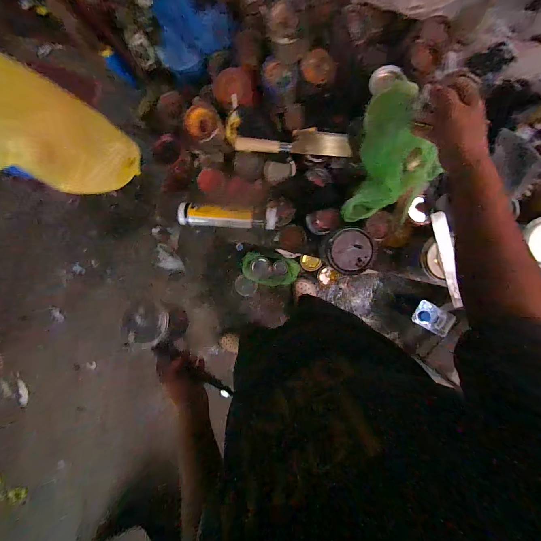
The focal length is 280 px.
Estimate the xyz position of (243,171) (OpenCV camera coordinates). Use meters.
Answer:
(-0.064, -0.236, 0.662)

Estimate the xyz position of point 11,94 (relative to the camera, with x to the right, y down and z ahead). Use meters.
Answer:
(-0.288, -0.195, 0.310)

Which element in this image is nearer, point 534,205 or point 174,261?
point 534,205

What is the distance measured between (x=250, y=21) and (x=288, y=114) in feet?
0.768

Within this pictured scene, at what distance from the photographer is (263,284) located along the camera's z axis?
140.7 centimetres

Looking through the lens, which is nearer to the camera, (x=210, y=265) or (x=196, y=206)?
(x=196, y=206)

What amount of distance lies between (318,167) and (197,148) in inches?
11.50

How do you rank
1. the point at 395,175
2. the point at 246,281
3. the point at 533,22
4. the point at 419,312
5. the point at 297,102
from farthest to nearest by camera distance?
1. the point at 246,281
2. the point at 419,312
3. the point at 533,22
4. the point at 297,102
5. the point at 395,175

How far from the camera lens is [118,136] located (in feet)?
1.392

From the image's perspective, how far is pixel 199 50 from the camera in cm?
64.6

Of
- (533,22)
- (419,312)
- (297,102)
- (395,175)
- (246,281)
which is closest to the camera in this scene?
(395,175)

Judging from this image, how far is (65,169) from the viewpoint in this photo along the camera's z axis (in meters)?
0.366

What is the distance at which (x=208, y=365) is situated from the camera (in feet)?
4.797

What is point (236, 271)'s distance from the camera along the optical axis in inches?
58.03

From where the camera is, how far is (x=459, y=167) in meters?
0.440

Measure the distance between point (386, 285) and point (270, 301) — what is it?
608 mm

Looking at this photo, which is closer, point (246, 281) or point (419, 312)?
point (419, 312)

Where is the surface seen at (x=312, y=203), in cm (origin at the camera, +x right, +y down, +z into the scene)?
(9.9, -15.7, 65.1)

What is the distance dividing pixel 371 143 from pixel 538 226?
38.7 centimetres

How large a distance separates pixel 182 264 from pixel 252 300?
42.2 centimetres

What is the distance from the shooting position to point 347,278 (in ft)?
4.713

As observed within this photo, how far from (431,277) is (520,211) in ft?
0.833

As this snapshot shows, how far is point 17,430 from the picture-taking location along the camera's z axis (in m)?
0.477
